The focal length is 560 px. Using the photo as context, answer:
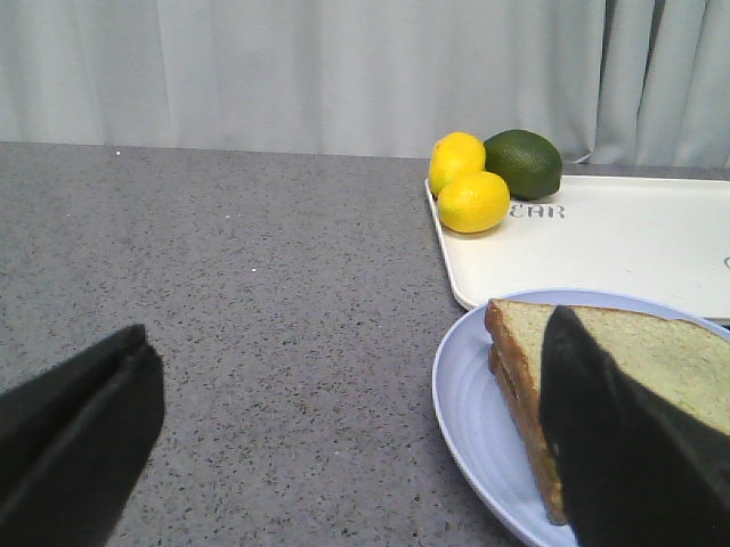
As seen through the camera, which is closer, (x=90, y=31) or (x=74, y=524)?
(x=74, y=524)

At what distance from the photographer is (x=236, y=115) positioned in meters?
0.678

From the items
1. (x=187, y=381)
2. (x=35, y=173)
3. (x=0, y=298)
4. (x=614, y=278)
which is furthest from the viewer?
(x=35, y=173)

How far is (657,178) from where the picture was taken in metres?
0.646

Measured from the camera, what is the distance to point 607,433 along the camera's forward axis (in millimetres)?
83

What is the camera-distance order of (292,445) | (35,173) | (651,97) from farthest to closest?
1. (651,97)
2. (35,173)
3. (292,445)

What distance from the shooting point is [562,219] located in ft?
1.873

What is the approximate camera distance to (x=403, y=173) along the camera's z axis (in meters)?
0.659

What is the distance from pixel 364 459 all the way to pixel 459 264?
8.67 inches

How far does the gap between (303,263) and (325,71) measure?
285 mm

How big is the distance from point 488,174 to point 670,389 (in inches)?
10.74

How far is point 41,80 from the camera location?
65.8 cm

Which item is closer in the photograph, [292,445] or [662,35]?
[292,445]

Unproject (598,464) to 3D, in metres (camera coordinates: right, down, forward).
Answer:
(0.035, 0.032, 0.085)

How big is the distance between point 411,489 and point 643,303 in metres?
0.218

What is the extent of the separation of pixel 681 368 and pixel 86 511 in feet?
1.033

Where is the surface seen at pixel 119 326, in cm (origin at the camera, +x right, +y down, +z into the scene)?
(-17.3, 5.5, 39.4)

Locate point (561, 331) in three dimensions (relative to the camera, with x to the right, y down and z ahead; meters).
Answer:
(0.034, 0.014, 0.098)

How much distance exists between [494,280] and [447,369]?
145mm

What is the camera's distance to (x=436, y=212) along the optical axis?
0.546 metres

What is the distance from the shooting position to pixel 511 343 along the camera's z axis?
0.325 metres

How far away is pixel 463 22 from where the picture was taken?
0.634 metres

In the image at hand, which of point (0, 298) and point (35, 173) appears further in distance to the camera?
point (35, 173)
